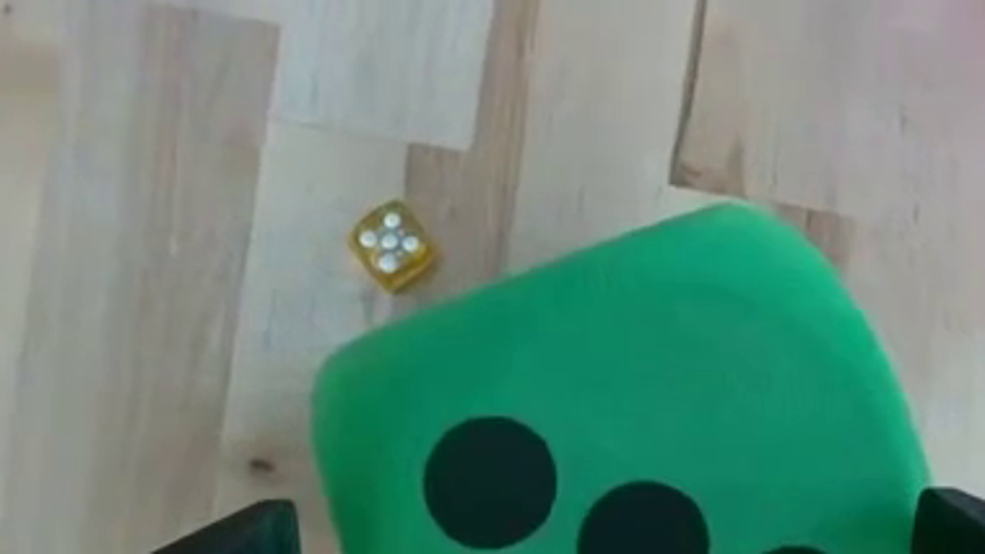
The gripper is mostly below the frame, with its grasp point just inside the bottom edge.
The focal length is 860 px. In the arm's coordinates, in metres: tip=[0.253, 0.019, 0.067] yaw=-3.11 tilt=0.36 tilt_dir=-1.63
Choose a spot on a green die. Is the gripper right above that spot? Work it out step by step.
Green die: pixel (622, 466)
Going straight down, the gripper lands at: (630, 544)
Error right in the picture ≈ -0.002 m
Error up in the picture ≈ 0.011 m
Picture right, in the arm's axes = (cos(yaw), sin(yaw)) = (cos(-3.11), sin(-3.11)) = (-1.000, -0.032)
Picture up, in the arm's axes = (-sin(yaw), cos(yaw)) = (0.032, -1.000)
Move = error right · picture right + error up · picture up = -0.002 · (-1.000, -0.032) + 0.011 · (0.032, -1.000) = (0.002, -0.011) m
Goal = tip + move = (0.253, 0.019) + (0.002, -0.011) = (0.255, 0.008) m
Length of the move = √(0.002² + (-0.011)²) = 0.011 m
Lined up (within 0.02 m)? 0.011 < 0.02, so yes
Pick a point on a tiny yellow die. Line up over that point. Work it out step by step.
Tiny yellow die: pixel (391, 245)
Going straight down, the gripper lands at: (630, 544)
Error right in the picture ≈ -0.040 m
Error up in the picture ≈ 0.050 m
Picture right, in the arm's axes = (cos(yaw), sin(yaw)) = (cos(-3.11), sin(-3.11)) = (-1.000, -0.032)
Picture up, in the arm's axes = (-sin(yaw), cos(yaw)) = (0.032, -1.000)
Move = error right · picture right + error up · picture up = -0.040 · (-1.000, -0.032) + 0.050 · (0.032, -1.000) = (0.042, -0.049) m
Goal = tip + move = (0.253, 0.019) + (0.042, -0.049) = (0.295, -0.030) m
Length of the move = √(0.042² + (-0.049)²) = 0.065 m
Lined up already (within 0.02 m)? 0.065 ≥ 0.02, so no
